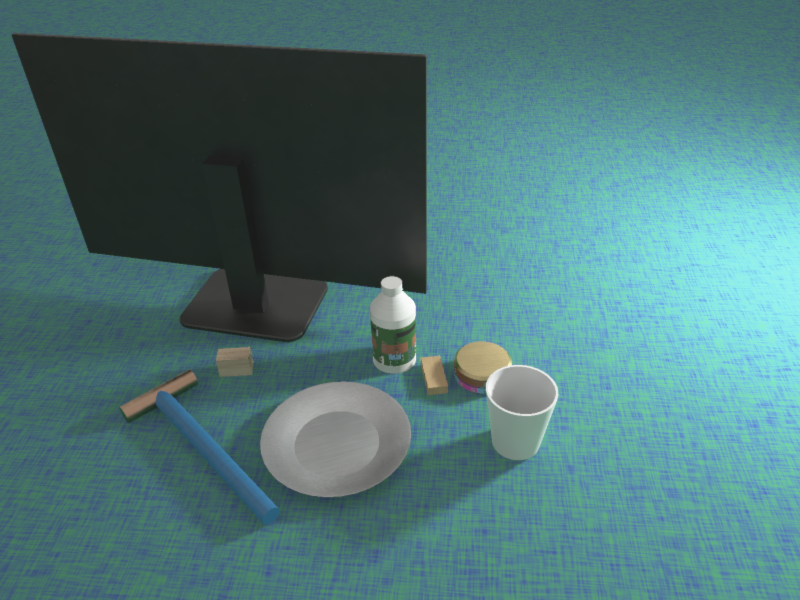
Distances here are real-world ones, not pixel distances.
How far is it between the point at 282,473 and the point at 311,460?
1.84 inches

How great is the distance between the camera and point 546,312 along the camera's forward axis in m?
1.158

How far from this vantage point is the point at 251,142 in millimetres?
996

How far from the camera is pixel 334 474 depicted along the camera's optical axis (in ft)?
2.940

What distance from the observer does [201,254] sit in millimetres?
1148

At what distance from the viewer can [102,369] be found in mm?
1072

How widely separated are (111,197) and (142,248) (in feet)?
0.326

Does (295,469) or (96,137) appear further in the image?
(96,137)

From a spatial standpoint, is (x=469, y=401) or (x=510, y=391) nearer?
(x=510, y=391)

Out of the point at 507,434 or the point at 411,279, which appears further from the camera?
the point at 411,279

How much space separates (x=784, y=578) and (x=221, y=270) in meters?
0.973

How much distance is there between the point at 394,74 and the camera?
88.6 cm

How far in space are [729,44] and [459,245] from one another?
150.1 cm

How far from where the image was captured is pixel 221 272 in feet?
4.123

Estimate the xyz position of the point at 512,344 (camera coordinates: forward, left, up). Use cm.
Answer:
(109.6, -17.9, -7.1)

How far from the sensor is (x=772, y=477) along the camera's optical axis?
0.881 meters

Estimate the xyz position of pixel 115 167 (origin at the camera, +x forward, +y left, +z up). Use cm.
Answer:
(108.0, 44.6, 20.8)
